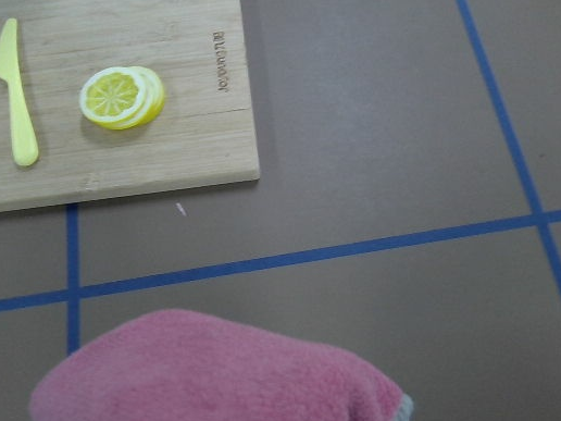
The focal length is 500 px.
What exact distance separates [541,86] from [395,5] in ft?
0.53

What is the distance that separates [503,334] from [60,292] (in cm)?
35.7

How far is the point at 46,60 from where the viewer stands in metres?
0.48

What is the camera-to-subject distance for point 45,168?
438 millimetres

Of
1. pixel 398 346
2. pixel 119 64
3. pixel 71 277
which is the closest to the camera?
pixel 398 346

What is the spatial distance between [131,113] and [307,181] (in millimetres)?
164

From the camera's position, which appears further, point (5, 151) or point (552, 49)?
point (552, 49)

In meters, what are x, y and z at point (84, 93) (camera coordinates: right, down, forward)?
(-0.174, -0.104, 0.445)

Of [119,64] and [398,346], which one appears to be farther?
[119,64]

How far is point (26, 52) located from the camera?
19.18 inches

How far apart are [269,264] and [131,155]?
0.512ft

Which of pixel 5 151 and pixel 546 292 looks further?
pixel 5 151

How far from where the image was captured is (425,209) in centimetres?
43.2

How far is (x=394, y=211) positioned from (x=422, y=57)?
0.17 meters

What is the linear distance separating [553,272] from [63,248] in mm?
406

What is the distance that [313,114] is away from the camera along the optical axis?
0.47m

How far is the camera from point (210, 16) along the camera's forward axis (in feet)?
1.64

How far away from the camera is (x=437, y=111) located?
0.47 metres

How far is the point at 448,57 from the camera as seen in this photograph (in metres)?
0.49

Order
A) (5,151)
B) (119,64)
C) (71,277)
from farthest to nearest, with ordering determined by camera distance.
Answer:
(119,64), (5,151), (71,277)

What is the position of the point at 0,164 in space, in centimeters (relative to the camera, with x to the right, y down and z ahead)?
(-24.8, -4.0, 44.1)

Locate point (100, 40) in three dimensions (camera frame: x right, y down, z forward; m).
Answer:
(-0.176, -0.166, 0.491)

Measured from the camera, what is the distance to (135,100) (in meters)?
0.44
